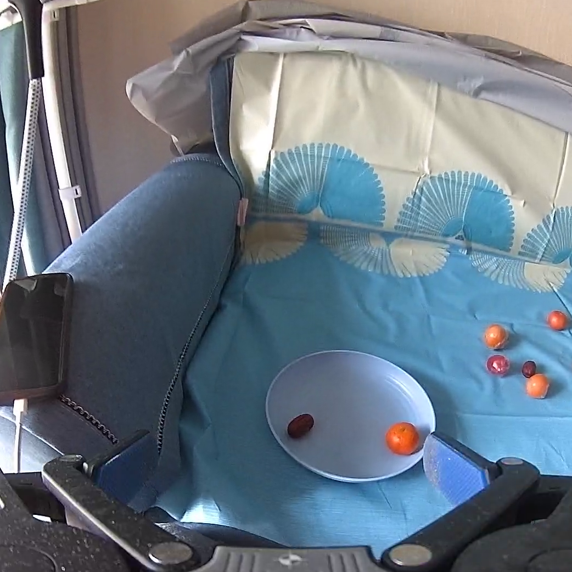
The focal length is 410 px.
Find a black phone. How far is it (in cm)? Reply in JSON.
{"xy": [28, 337], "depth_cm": 30.2}
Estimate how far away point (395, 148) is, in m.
0.72
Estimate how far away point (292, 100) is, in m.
0.69
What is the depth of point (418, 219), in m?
0.78
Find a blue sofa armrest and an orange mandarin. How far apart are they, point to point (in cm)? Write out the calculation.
Blue sofa armrest: at (140, 298), depth: about 41.6 cm
Orange mandarin: at (401, 438), depth: about 42.1 cm
Difference in the image plane: about 31.7 cm
Depth difference = 42.1 - 41.6 = 0.5 cm
Total distance = sqrt(difference in the image plane^2 + depth difference^2) = sqrt(31.7^2 + 0.5^2) = 31.7 cm
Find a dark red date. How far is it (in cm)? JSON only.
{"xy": [299, 426], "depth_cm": 44.0}
